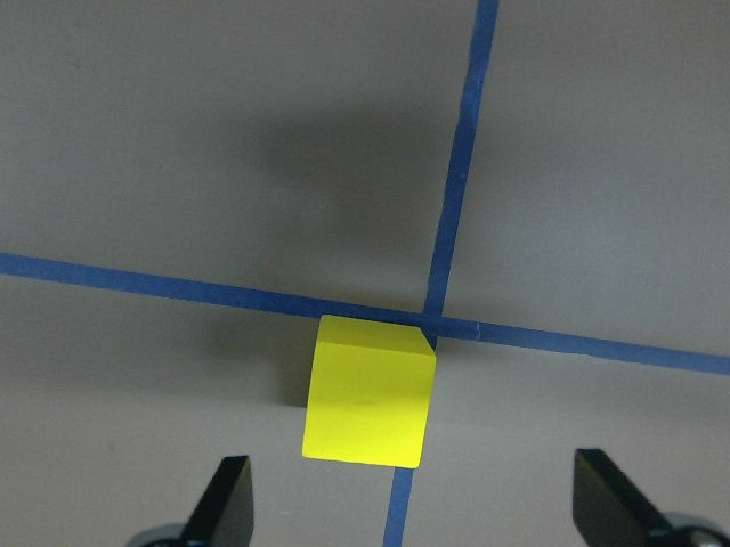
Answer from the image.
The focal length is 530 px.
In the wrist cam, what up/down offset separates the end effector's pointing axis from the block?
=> 0.5in up
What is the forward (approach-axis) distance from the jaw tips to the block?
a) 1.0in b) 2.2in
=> b) 2.2in
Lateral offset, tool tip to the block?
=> 0.4in left
